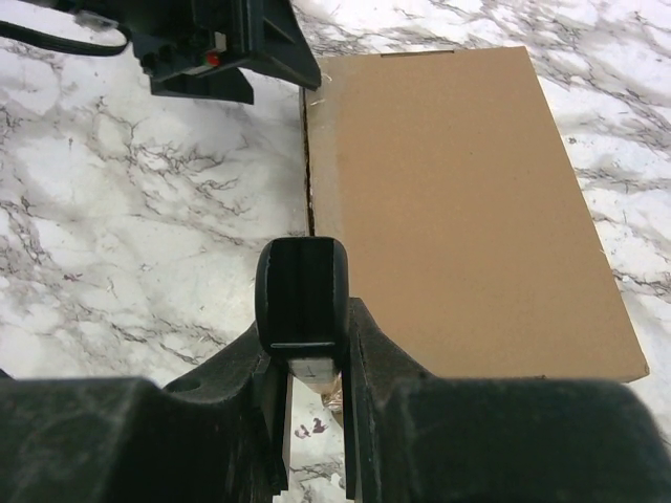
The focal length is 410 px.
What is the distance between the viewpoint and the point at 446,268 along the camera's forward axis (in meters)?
0.248

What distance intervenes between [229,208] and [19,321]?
0.176 m

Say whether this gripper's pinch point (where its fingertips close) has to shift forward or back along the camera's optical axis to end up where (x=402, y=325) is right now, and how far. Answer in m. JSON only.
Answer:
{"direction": "forward", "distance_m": 0.085}

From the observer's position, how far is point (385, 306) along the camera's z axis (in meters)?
0.238

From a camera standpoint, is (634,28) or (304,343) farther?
(634,28)

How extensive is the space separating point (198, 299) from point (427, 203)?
181 millimetres

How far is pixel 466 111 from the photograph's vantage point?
0.298m

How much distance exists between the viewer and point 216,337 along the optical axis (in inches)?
11.72

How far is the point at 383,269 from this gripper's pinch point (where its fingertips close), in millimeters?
104

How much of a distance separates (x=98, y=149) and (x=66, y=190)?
0.046m

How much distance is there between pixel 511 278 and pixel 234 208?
220 millimetres

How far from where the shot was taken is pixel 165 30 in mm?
243

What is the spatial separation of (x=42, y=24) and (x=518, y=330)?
0.546 m

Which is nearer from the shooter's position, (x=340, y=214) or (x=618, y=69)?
(x=340, y=214)

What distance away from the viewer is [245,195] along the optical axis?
346 mm

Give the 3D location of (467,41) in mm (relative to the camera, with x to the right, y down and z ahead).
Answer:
(133, -221, 422)

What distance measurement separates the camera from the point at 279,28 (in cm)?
26.0

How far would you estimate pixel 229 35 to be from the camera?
234 millimetres

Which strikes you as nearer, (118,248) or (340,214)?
(340,214)

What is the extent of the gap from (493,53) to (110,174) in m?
0.335

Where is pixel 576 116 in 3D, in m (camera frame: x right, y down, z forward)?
(0.222, -0.129, 0.381)

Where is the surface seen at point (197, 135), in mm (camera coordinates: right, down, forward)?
(-128, -108, 372)

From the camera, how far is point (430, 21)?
1.425 ft

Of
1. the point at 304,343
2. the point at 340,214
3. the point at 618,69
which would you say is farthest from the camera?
the point at 618,69

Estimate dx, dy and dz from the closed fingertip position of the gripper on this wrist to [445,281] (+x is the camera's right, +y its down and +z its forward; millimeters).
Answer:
(69, -4, 95)

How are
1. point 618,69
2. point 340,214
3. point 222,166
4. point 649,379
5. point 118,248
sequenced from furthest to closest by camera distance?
point 618,69
point 222,166
point 118,248
point 649,379
point 340,214

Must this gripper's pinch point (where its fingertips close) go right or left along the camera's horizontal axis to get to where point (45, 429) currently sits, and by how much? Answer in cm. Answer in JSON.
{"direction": "left", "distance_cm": 1.7}
